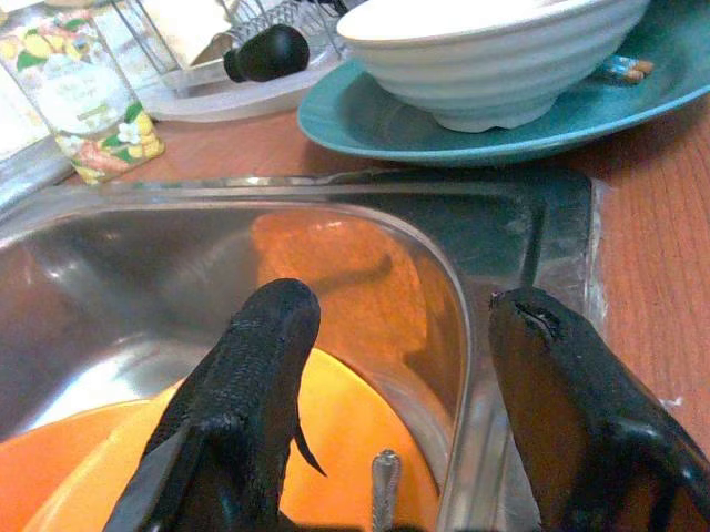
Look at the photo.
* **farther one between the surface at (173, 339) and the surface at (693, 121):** The surface at (173, 339)
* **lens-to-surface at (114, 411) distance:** 12 inches
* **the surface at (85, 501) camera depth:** 10 inches
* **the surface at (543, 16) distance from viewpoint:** 6 inches
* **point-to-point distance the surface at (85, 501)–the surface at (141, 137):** 11 inches
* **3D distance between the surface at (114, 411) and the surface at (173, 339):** 3 inches
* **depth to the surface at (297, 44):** 15 inches
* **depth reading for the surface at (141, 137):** 15 inches
